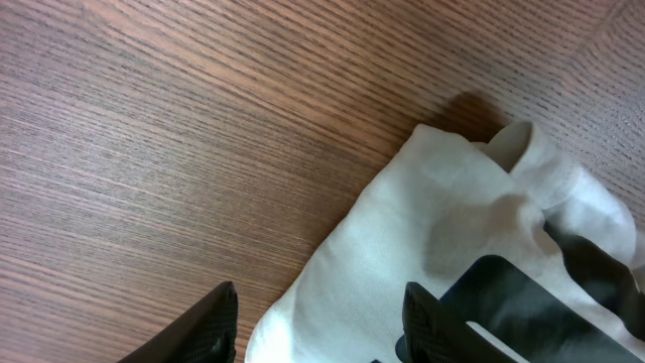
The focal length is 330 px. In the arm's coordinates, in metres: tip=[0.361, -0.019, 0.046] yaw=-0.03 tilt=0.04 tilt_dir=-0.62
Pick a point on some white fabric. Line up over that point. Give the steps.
White fabric: pixel (460, 200)
Going straight down, the gripper lands at: (316, 196)
Gap right in the image ≈ 0.049 m
Gap up in the image ≈ 0.016 m
Image right, in the arm's axes = (cos(yaw), sin(yaw)) = (cos(-0.03), sin(-0.03)) = (1.000, -0.030)
Image up, in the arm's axes = (-sin(yaw), cos(yaw)) = (0.030, 1.000)
Move = gap right × image right + gap up × image up = 0.049 × (1.000, -0.030) + 0.016 × (0.030, 1.000) = (0.049, 0.015) m
Goal = tip + move = (0.361, -0.019) + (0.049, 0.015) = (0.410, -0.004) m
Length of the move = √(0.049² + 0.015²) = 0.051 m
Lined up already (within 0.02 m)? 0.051 ≥ 0.02, so no
